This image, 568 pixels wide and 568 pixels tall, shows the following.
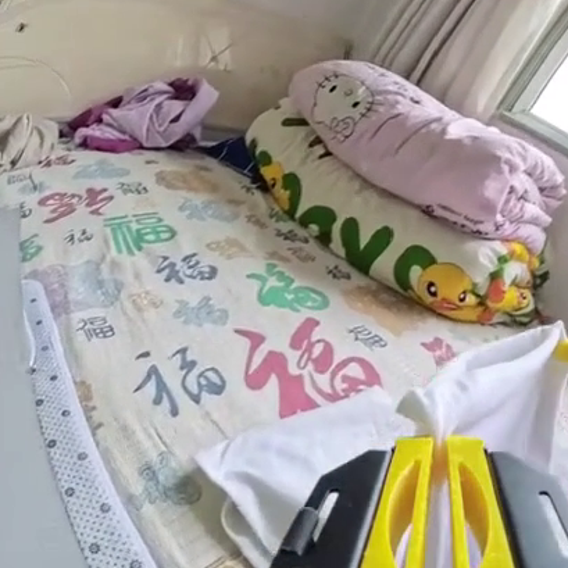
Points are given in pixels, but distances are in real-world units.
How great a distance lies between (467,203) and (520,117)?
865 millimetres

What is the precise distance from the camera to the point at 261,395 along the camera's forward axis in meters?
0.474

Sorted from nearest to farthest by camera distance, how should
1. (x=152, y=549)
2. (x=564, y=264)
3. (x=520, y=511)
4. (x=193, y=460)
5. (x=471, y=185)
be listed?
(x=520, y=511)
(x=152, y=549)
(x=193, y=460)
(x=471, y=185)
(x=564, y=264)

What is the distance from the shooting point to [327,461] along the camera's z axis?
1.182 ft

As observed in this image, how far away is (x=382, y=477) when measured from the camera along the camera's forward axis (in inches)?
3.55

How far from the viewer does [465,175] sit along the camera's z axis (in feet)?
2.410

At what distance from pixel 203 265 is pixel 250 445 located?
0.424 meters

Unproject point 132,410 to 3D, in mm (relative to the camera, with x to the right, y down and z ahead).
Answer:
(-171, 120, 414)

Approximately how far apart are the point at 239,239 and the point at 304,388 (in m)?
0.450

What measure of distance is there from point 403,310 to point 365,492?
75.2 centimetres

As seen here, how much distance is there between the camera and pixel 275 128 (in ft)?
4.035

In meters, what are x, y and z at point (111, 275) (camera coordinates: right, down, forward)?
(-0.283, -0.030, 0.653)

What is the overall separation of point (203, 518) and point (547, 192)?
1.073 meters

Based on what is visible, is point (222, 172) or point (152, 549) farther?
point (222, 172)

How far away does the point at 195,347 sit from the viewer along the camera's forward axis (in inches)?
20.90

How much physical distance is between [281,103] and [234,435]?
3.651 feet

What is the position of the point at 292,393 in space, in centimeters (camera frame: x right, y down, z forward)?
(0.8, 13.5, 48.9)

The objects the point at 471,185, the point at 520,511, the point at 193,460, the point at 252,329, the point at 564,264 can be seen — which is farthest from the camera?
the point at 564,264

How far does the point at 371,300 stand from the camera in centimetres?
79.8

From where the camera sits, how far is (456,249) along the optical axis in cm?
76.5

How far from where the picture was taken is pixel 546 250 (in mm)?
1103

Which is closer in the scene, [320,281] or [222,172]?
[320,281]

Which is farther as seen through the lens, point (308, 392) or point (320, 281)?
point (320, 281)
